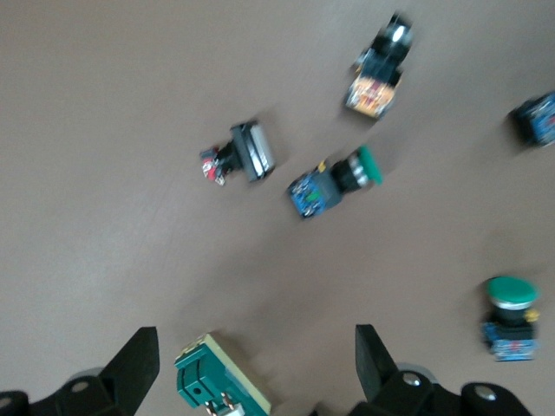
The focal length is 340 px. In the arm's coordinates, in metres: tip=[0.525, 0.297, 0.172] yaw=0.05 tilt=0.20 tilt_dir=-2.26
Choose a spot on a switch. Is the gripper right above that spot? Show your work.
Switch: at (218, 380)
Going straight down, the gripper lands at: (291, 223)
Offset right in the image ≈ -0.072 m
Offset up in the image ≈ -0.165 m
Image right, in the arm's axes = (cos(yaw), sin(yaw)) = (cos(0.05), sin(0.05)) = (0.999, 0.050)
Image up, in the arm's axes = (-sin(yaw), cos(yaw)) = (-0.050, 0.999)
Move = offset right × image right + offset up × image up = -0.072 × (0.999, 0.050) + (-0.165) × (-0.050, 0.999) = (-0.064, -0.168) m
New position = tip + move = (0.525, 0.297) + (-0.064, -0.168) = (0.461, 0.129) m
Distance to move = √((-0.064)² + (-0.168)²) = 0.180 m
Lined up (within 0.02 m)? 0.180 ≥ 0.02, so no
